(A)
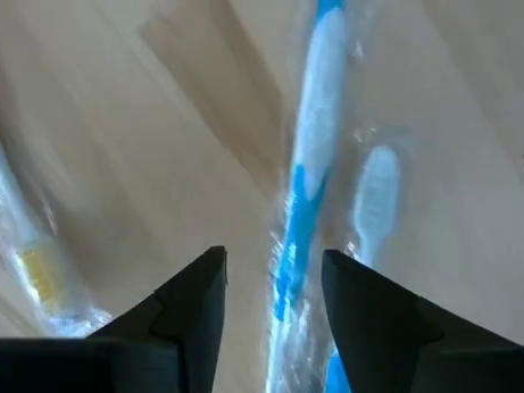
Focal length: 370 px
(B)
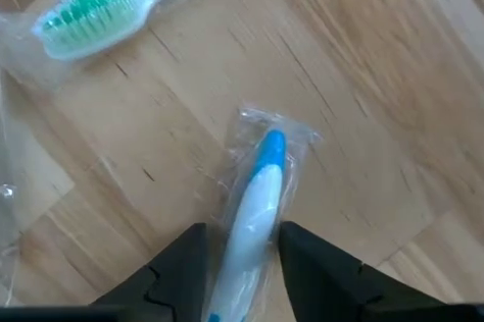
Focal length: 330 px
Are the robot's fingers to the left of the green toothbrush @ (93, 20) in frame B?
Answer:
No
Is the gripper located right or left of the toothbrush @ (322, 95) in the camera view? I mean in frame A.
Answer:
left
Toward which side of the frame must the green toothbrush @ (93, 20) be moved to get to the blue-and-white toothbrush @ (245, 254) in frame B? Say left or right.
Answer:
right
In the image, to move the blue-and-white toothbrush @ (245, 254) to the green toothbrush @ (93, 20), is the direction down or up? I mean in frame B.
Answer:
up
